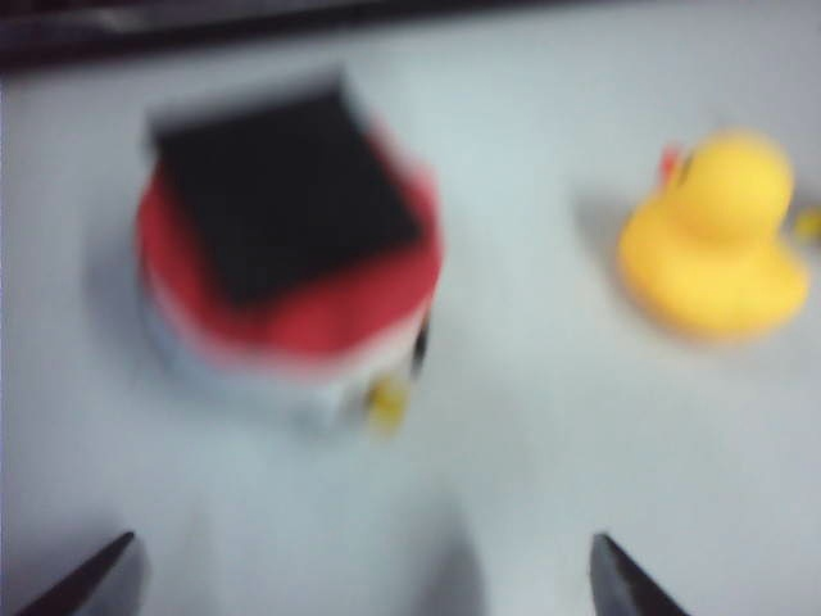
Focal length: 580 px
the yellow duck located at column 706, row 262 left-right offset:
right 81 mm
vertical aim offset for the yellow duck located at column 706, row 262, gripper frame:
up 17 mm
the yellow duck located at column 706, row 262 depth (from camera):
150 mm
